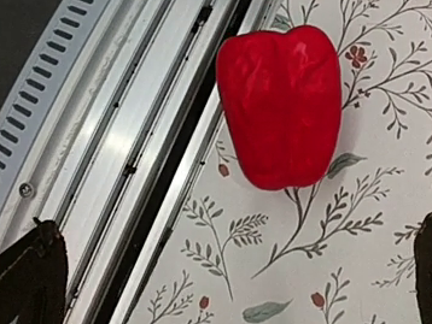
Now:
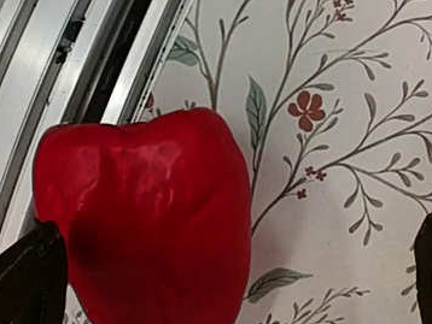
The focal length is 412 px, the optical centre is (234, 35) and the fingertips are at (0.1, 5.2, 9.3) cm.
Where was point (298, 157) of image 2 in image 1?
[353, 83]
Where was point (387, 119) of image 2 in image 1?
[404, 63]
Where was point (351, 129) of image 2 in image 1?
[383, 67]
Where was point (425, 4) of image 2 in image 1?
out of view
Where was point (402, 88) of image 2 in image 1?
[411, 45]
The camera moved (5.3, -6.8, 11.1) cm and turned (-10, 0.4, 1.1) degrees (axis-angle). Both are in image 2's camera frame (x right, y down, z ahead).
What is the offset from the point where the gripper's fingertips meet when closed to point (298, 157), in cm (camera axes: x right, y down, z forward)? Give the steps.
In image 1: (353, 83)
Lens distortion: small
Without the rotation = (353, 83) rotated by (10, -0.4, -1.1) degrees = (350, 9)
Parallax in y = 9 − 157 = -148 px
Pixels from centre = 9 − 35 = -26 px
Depth = (focal length × move down − pixels from centre × move ahead) / parallax = (412 × (-6.8) − (-26) × 11.1) / (-148) = (-2801.6 − (-288.6)) / (-148) = -2513 / (-148) = 17.0 cm
Right of the camera ≈ 2.7 cm
Down from the camera ≈ 5.2 cm
Offset = (right, down, depth) − fingertips = (2.7, 5.2, 17.0) − (0.1, 5.2, 9.3) = (2.6, 0.0, 7.7) cm
Between the fingers? no
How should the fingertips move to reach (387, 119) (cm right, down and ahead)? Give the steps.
In image 1: (404, 63)
Lens distortion: large, but it mostly cancels out here
Without the rotation = (404, 63) rotated by (10, -0.4, -1.1) degrees = (401, -12)
Parallax in y = -12 − 119 = -131 px
Pixels from centre = -12 − 35 = -47 px
Depth = (focal length × move down − pixels from centre × move ahead) / parallax = (412 × (-6.8) − (-47) × 11.1) / (-131) = (-2801.6 − (-521.7)) / (-131) = -2279.9 / (-131) = 17.4 cm
Right of the camera ≈ 6.9 cm
Down from the camera ≈ 3.8 cm
Offset = (right, down, depth) − fingertips = (6.9, 3.8, 17.4) − (0.1, 5.2, 9.3) = (6.8, -1.4, 8.1) cm
Between the fingers? no
